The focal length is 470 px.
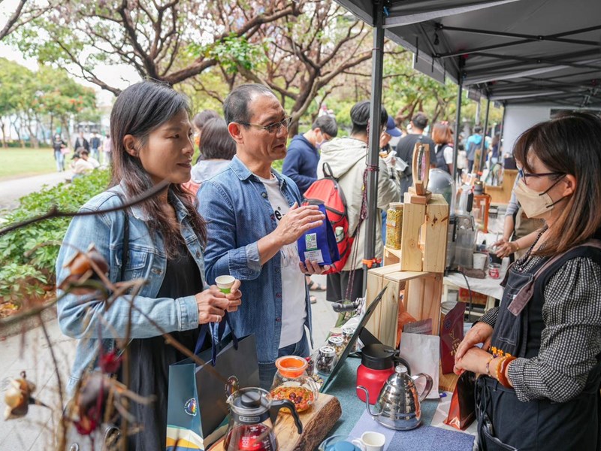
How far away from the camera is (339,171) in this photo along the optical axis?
146 inches

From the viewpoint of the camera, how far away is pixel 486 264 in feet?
11.7

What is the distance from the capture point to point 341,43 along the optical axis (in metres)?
9.43

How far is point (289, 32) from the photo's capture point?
9.12 m

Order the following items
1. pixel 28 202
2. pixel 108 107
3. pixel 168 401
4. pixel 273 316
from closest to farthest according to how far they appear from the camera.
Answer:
pixel 168 401 → pixel 273 316 → pixel 28 202 → pixel 108 107

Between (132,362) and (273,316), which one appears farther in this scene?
(273,316)

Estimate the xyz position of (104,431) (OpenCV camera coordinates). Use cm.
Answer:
(-26, 27, 62)

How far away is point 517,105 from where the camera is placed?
13.4m

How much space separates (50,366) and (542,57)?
6113 millimetres

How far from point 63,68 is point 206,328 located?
8708 millimetres

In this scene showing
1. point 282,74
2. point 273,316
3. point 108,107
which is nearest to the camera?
point 273,316

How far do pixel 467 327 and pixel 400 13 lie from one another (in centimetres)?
199

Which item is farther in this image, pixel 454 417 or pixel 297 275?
pixel 297 275

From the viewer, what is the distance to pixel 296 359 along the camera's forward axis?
5.79 ft

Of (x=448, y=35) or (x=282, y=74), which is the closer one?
(x=448, y=35)

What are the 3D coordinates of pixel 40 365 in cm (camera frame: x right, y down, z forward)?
(-159, 86, 289)

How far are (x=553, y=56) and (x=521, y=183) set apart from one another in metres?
4.64

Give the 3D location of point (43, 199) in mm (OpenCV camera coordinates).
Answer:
(-3301, -333, 6074)

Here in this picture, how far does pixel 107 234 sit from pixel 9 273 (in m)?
3.96

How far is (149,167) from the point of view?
62.2 inches

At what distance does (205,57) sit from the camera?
7.94 m

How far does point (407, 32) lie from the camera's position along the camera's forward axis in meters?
3.60

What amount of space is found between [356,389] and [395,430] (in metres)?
0.29
